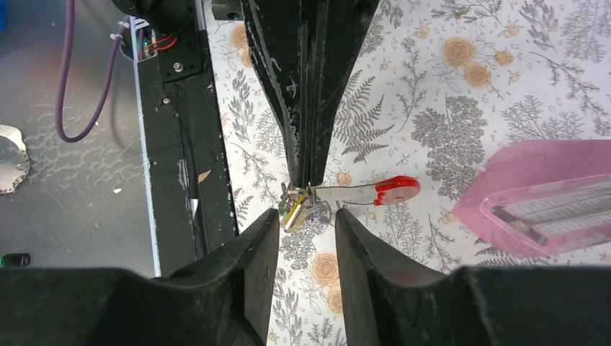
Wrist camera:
What's the z-distance of point (x=188, y=270) from the camera? Report lengths in m. Round it. Digits only. Answer: 0.08
How far does point (x=179, y=139) lie from the point of view of this shot? Report lengths in m. Round it. Digits only. Answer: 0.46
Does point (x=295, y=278) appear deeper in the image than point (x=108, y=76)? Answer yes or no. Answer: no
Quick one: depth of point (x=135, y=257)? Report lengths in m. Round it. Digits only. Answer: 0.45
Length of the straight line joining point (x=135, y=257) and point (x=295, y=278)? Report lengths in m. Round it. Digits only. Answer: 0.24
Depth of point (x=271, y=123) from the viewer? Report lengths in m. Round it. Digits only. Answer: 0.44
Distance, point (x=179, y=139) to point (x=354, y=124)? Report lengths in m. Round it. Digits only. Answer: 0.25
the depth at point (x=354, y=124)? Report lengths in m. Round it. Digits only. Answer: 0.41
